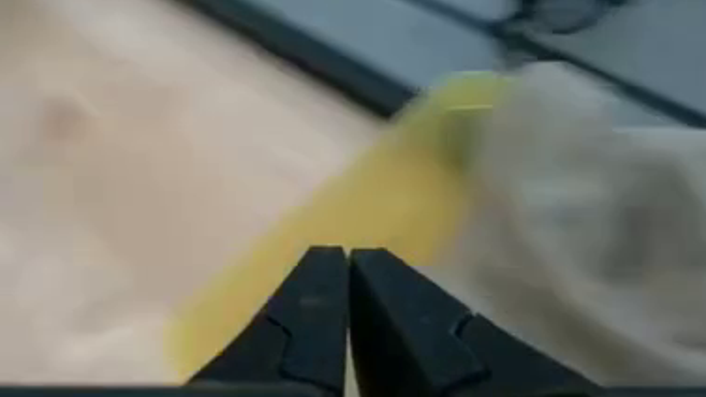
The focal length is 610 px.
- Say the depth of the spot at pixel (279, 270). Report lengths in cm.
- Approximately 28.6 cm.
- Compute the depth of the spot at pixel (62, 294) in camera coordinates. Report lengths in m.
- Approximately 0.279 m.
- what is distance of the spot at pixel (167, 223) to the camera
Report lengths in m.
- Approximately 0.305 m.
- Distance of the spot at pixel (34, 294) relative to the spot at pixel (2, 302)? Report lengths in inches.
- Approximately 0.6 in.
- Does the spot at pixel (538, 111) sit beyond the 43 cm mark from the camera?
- No.
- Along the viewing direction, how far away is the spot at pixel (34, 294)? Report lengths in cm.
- Approximately 27.8 cm.
